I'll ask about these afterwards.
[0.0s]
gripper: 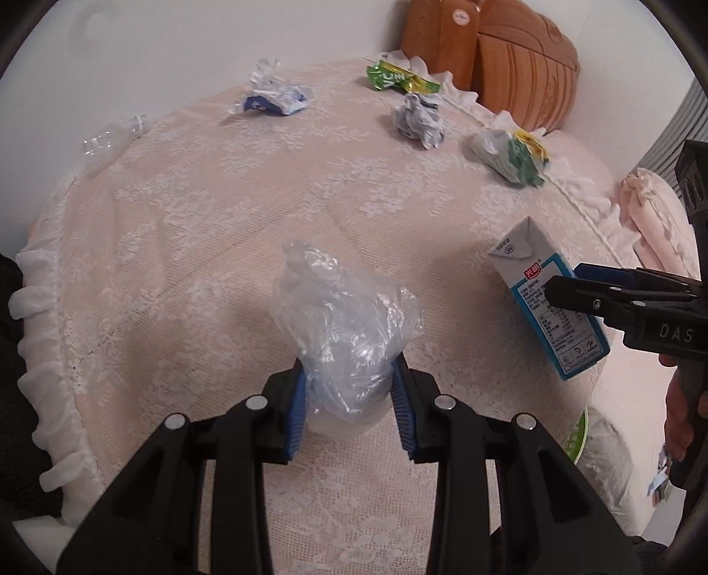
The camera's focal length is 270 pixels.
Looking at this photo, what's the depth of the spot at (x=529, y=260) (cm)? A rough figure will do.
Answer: approximately 14 cm
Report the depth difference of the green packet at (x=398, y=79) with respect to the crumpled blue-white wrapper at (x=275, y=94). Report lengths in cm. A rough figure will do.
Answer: approximately 6 cm
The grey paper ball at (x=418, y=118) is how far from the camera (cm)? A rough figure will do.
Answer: approximately 24 cm
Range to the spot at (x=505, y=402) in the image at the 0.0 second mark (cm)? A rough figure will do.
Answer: approximately 16 cm
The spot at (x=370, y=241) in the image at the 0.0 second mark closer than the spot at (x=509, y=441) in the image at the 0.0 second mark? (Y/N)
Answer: N
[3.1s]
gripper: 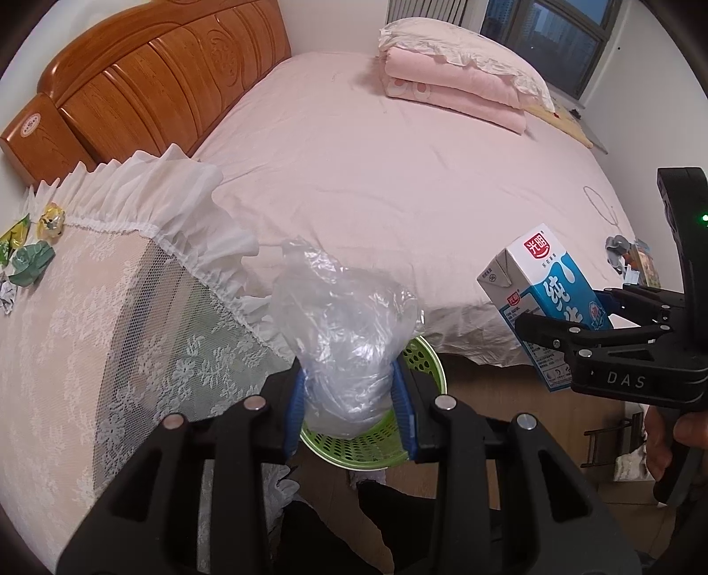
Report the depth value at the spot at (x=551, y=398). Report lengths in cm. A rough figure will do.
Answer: approximately 93 cm
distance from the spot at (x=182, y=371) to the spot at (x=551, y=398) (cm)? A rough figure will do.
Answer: approximately 138 cm
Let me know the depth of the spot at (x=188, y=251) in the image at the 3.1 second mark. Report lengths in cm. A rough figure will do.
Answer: approximately 23 cm
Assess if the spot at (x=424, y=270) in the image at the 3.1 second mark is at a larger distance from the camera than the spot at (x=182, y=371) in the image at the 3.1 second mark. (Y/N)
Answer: Y
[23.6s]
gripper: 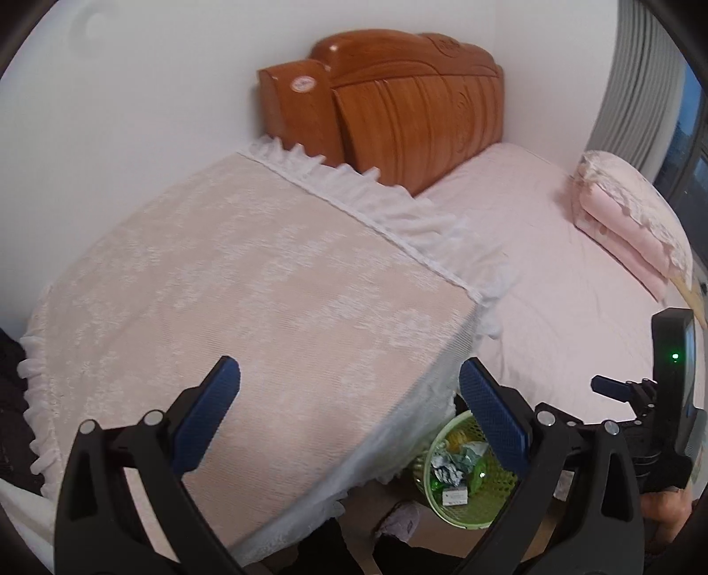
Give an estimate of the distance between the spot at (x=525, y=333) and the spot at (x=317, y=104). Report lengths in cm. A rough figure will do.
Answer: approximately 75 cm
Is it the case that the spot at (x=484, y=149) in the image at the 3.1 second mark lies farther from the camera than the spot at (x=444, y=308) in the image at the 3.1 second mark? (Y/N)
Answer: Y
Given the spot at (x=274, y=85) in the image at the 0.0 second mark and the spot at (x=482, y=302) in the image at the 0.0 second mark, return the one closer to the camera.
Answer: the spot at (x=482, y=302) in the image at the 0.0 second mark
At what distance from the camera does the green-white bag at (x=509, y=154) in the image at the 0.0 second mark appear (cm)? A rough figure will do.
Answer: approximately 23 cm
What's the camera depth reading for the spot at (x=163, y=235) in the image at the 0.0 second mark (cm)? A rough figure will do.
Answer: approximately 19 cm
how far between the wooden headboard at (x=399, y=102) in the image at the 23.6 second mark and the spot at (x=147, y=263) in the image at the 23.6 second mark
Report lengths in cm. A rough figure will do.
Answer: approximately 72 cm
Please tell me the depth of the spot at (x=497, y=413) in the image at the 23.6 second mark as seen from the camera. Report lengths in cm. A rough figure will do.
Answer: approximately 8 cm
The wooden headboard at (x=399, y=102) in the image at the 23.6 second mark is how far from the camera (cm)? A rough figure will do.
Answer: approximately 63 cm
